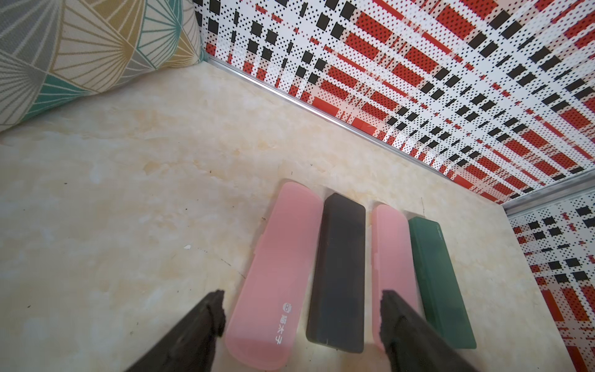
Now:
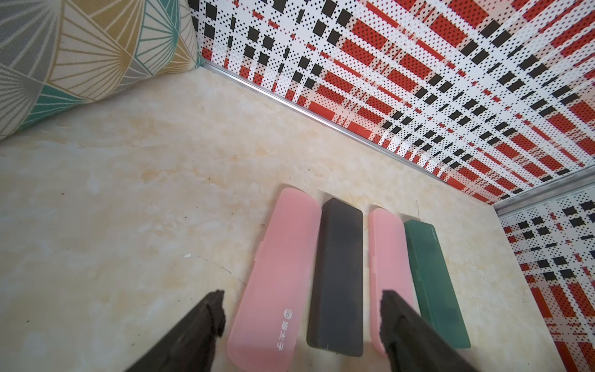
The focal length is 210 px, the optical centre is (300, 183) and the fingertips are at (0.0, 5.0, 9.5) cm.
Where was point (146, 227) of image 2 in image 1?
[146, 217]
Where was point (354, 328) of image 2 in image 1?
[355, 324]
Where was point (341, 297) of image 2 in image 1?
[342, 293]
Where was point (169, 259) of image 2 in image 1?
[168, 250]
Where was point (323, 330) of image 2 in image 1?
[322, 326]
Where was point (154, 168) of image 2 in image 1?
[155, 160]
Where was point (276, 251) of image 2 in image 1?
[276, 245]
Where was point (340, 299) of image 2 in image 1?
[340, 295]
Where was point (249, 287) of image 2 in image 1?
[248, 280]
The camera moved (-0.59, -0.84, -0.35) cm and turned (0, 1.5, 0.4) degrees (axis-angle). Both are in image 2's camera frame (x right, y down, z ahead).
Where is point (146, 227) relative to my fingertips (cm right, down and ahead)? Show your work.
Same point in image 1: (146, 217)
Lens distortion: small
Corrected for the turn = (146, 217) rotated by (0, -1.5, -0.4) degrees = (138, 219)
Shift in x = 138 − 146 = -8 px, too small to triangulate
Depth ≈ 24.0 cm
Right of the camera ≈ -17.7 cm
Down from the camera ≈ 4.7 cm
Offset = (right, down, depth) − fingertips = (-17.7, 4.7, 24.0) − (0.0, 5.0, 9.5) = (-17.7, -0.3, 14.5) cm
If I closed now, would that point be between the fingertips? no
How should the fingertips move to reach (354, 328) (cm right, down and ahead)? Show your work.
Same point in image 1: (355, 324)
Lens distortion: small
Corrected for the turn = (355, 324) rotated by (0, -1.5, -0.4) degrees = (350, 323)
Shift in y = 323 − 328 = -5 px, too small to triangulate
Depth ≈ 26.5 cm
Right of the camera ≈ 6.9 cm
Down from the camera ≈ 17.2 cm
Offset = (right, down, depth) − fingertips = (6.9, 17.2, 26.5) − (0.0, 5.0, 9.5) = (6.9, 12.2, 17.0) cm
If I closed now, would that point be between the fingertips? no
